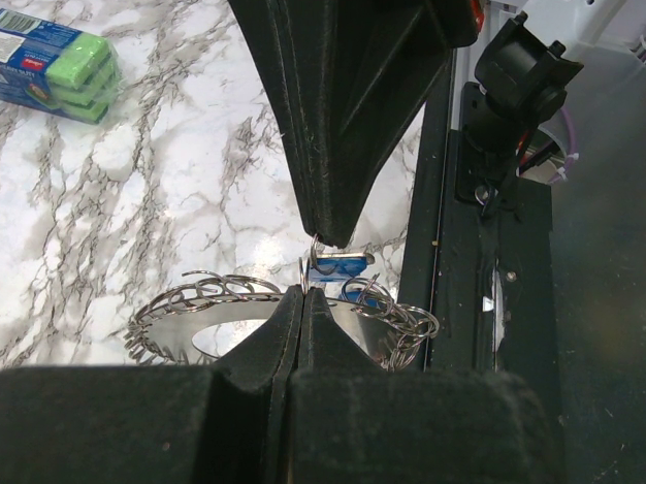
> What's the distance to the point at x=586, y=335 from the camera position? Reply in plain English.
The depth is 39.7 centimeters.
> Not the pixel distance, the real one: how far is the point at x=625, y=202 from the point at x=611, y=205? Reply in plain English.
I get 2.1 centimeters.
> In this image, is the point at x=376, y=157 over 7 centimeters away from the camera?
yes
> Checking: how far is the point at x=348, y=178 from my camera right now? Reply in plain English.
13.0 centimeters, roughly.
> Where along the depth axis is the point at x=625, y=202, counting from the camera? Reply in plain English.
I'd say 48.5 centimeters.
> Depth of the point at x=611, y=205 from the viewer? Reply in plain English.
The depth is 48.1 centimeters.
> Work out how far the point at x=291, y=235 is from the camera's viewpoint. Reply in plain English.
41.7 centimeters or so.
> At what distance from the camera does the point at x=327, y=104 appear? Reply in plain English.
Depth: 11.4 centimeters.
